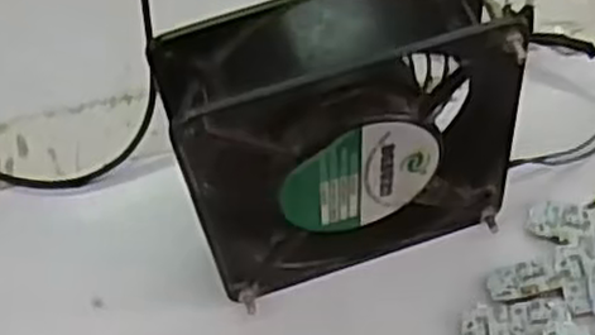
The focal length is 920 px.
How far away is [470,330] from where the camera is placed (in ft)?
1.150

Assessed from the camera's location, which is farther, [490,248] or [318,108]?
[490,248]

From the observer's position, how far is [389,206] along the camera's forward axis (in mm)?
350

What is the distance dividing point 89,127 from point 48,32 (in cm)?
6.5

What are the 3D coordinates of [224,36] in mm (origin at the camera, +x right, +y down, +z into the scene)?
(-24, -43, 308)

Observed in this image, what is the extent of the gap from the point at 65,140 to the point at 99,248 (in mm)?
66

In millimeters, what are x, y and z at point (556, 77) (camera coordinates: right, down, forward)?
(122, -42, 428)

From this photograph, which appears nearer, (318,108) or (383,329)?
(318,108)

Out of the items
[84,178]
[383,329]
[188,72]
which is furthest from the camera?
[84,178]

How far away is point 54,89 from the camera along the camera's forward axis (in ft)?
1.487

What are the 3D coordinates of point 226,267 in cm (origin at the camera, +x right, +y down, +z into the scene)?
(-2.8, 3.9, 36.2)

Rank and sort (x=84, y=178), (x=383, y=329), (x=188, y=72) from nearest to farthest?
(x=188, y=72) < (x=383, y=329) < (x=84, y=178)

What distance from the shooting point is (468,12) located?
308mm

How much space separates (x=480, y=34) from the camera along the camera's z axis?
11.57 inches

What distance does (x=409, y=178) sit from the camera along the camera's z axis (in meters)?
0.340

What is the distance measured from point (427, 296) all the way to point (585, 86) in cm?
13.4

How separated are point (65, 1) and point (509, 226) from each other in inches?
10.13

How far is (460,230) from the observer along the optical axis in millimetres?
378

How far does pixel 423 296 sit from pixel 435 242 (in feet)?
0.087

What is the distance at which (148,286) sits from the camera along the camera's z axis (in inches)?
15.12

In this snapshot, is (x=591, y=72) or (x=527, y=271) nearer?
(x=527, y=271)

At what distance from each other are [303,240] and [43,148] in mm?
148

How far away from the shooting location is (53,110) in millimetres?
446
